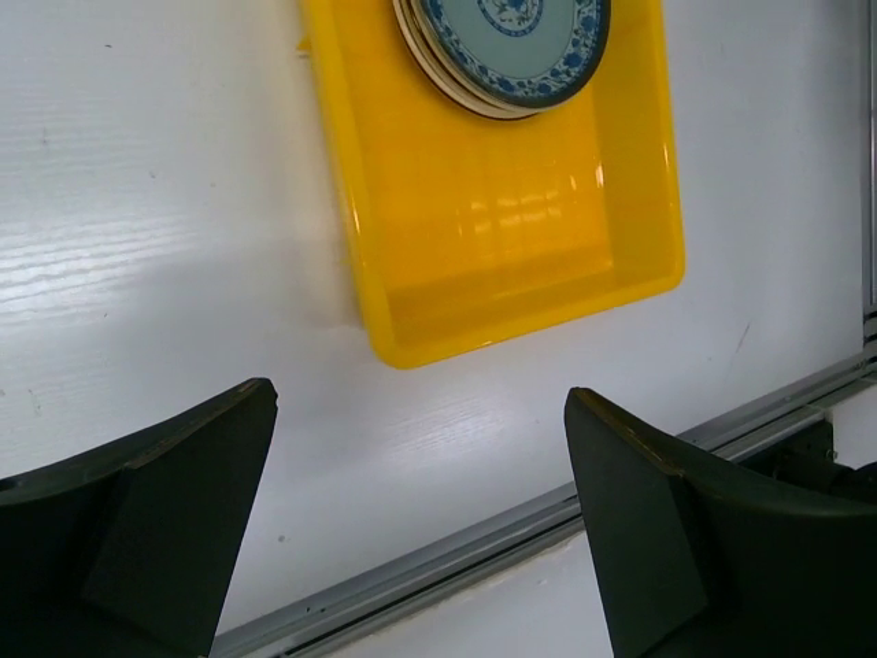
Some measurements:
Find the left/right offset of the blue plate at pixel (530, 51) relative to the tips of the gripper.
6.3 centimeters to the right.
